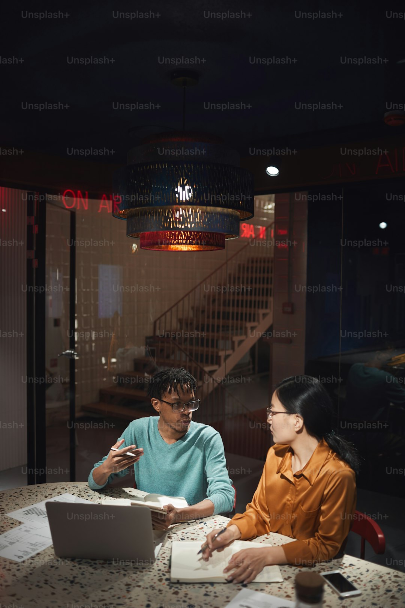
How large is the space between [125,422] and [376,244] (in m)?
2.60

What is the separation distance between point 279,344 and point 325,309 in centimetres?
50

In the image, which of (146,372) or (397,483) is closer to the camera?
(397,483)

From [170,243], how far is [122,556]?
1.26 m

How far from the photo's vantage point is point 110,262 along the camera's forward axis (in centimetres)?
452

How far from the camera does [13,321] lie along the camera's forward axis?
4418 millimetres

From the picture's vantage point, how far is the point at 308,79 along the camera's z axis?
260cm

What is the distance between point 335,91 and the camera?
9.00 feet

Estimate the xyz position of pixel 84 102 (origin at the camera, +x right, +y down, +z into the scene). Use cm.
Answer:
(-68, -116, 299)

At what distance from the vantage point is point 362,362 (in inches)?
151

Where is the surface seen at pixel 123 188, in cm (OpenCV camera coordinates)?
(-33, -48, 215)

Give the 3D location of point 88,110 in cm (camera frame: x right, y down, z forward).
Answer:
(-69, -117, 313)

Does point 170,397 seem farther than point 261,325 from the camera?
No

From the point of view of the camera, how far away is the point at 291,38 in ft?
7.23

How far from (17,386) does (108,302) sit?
1.04 metres

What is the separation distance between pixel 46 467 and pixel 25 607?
3093mm

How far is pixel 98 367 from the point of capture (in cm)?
455

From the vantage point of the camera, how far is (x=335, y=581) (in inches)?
63.7

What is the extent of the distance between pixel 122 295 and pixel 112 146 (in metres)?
1.27

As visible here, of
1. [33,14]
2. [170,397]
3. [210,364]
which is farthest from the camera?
[210,364]

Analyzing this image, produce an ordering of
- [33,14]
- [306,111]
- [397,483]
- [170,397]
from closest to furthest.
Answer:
[33,14] < [170,397] < [306,111] < [397,483]

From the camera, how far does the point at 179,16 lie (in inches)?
81.0

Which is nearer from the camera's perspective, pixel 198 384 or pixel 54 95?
pixel 54 95
